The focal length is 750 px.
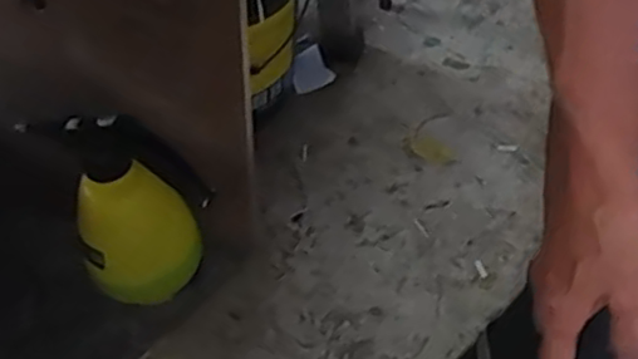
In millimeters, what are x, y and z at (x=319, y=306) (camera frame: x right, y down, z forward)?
(1, 154, 908)

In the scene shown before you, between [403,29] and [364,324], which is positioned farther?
[403,29]

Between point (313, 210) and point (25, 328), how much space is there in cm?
39.0

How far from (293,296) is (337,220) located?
133 millimetres

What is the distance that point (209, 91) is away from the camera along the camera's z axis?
82.8 cm

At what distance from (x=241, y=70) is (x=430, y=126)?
1.202 feet

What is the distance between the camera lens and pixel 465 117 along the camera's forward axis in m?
1.109

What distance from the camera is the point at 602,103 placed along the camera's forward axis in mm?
390

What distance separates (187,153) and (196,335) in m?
0.225

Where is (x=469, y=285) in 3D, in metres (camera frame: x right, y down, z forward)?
(0.183, 0.129, 0.912)

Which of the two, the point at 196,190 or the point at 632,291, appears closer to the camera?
the point at 632,291

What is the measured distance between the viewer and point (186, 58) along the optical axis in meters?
0.821

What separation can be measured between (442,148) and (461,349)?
0.322 meters

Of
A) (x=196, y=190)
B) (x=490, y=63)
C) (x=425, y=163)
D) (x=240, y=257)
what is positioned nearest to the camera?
(x=196, y=190)

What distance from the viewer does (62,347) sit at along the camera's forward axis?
903 millimetres

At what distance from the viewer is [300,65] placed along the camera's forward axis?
1.185m

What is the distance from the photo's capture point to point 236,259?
94.2cm

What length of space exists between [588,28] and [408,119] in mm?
738

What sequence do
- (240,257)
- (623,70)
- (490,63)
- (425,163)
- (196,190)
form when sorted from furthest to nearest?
1. (490,63)
2. (425,163)
3. (240,257)
4. (196,190)
5. (623,70)

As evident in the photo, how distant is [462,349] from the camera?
2.790ft

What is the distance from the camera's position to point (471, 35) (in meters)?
1.234

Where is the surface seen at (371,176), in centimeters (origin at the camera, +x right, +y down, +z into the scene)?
(7.3, -0.4, 104.7)

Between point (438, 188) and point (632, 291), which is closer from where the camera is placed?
point (632, 291)
